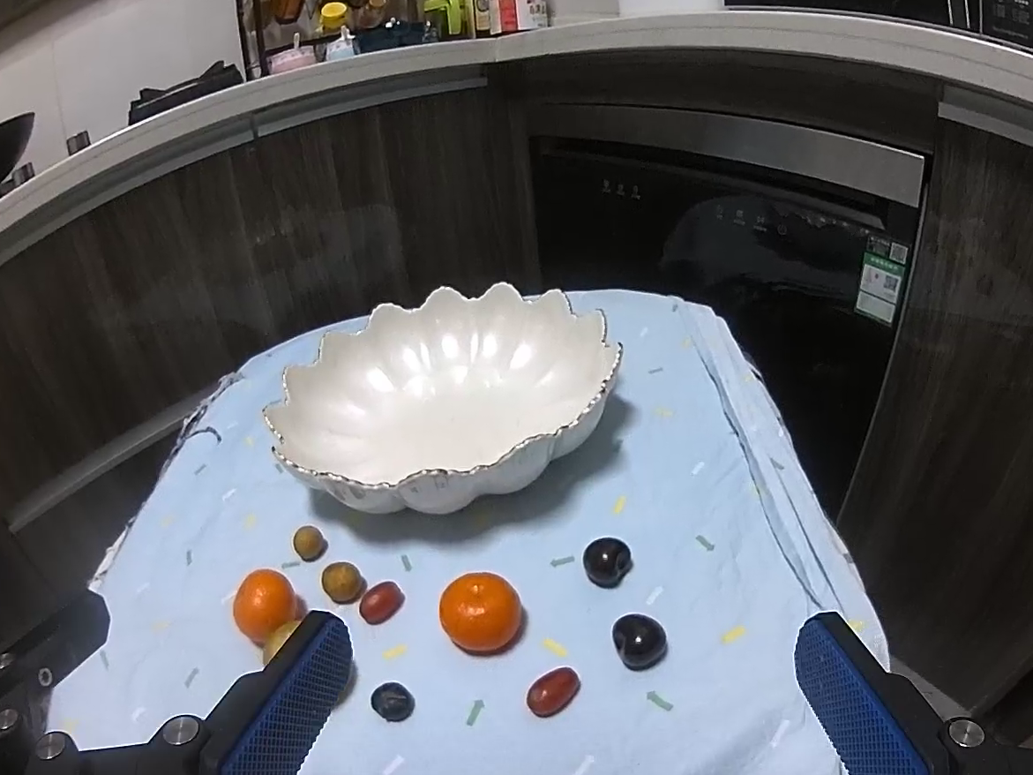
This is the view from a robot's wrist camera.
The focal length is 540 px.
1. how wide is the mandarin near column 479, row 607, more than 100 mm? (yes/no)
No.
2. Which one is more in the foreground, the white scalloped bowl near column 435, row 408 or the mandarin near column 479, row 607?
The mandarin.
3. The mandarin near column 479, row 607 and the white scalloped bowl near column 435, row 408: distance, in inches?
9.6 in.
